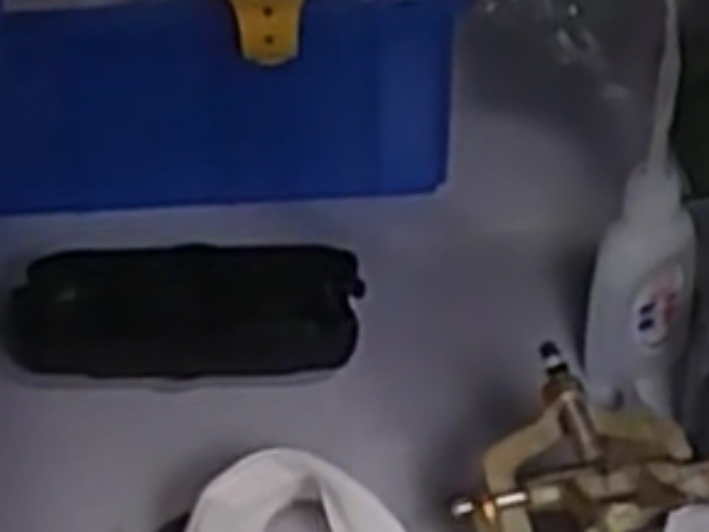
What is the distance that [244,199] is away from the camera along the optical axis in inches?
23.49

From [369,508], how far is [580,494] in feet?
0.188

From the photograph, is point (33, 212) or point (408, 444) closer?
point (408, 444)

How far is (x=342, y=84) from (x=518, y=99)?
0.119 metres

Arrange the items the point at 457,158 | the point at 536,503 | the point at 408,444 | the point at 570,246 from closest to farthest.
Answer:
the point at 536,503
the point at 408,444
the point at 570,246
the point at 457,158

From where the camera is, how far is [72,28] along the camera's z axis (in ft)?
1.809

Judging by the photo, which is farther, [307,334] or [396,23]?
[396,23]

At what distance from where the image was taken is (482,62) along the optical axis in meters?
0.692

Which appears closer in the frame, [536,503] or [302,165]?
[536,503]

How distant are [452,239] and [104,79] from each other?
141mm

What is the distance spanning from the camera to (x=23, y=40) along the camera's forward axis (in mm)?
552

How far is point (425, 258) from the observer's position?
56.8cm

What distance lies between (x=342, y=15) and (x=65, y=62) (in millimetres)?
101

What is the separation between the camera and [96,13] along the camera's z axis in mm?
550

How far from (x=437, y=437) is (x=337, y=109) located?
0.150 meters

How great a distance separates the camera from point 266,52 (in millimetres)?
559

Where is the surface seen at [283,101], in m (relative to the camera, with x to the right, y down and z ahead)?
(-0.026, -0.061, 0.577)

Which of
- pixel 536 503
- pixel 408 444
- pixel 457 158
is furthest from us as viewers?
pixel 457 158

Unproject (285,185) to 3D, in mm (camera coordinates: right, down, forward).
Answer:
(-26, -31, 594)

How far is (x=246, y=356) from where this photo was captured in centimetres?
50.2

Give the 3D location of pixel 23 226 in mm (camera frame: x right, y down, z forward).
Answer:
(-128, -16, 595)

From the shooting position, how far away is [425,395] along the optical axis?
0.496 m
